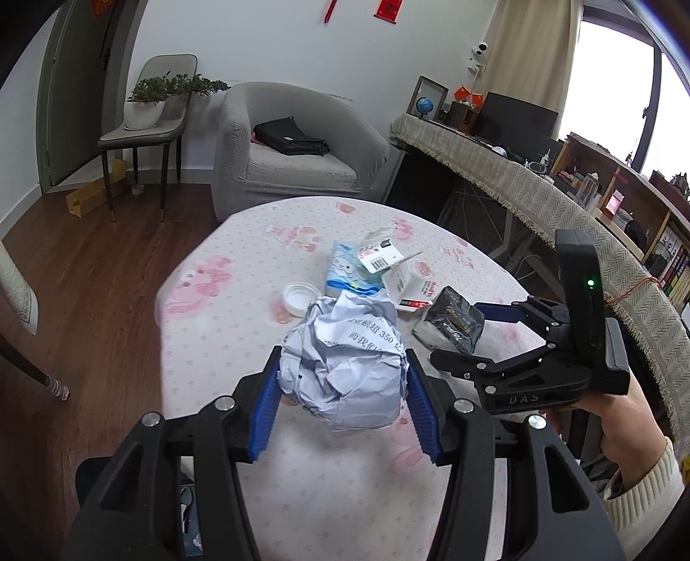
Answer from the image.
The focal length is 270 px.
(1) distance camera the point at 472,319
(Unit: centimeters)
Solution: 23.2cm
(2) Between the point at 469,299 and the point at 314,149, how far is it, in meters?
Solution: 1.066m
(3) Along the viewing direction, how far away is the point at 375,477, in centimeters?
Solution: 12.4cm
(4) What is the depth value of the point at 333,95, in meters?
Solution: 1.262m
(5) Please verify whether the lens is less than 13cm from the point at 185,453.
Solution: yes
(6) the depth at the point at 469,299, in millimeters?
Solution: 297mm
